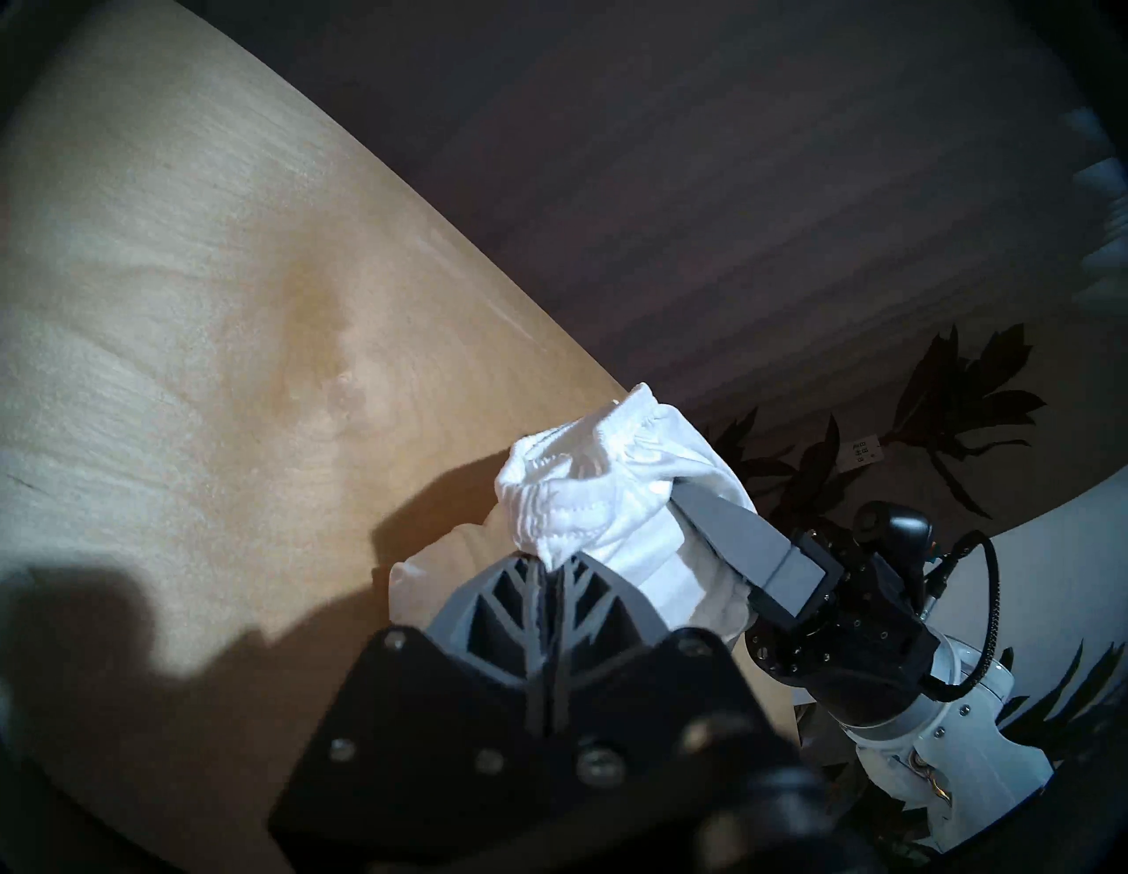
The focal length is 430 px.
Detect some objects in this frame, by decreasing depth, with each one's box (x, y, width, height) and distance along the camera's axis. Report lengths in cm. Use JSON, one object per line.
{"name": "dark leafy plant", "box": [710, 407, 156, 130], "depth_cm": 115.2}
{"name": "dark leafy plant", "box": [881, 324, 164, 194], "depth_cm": 97.2}

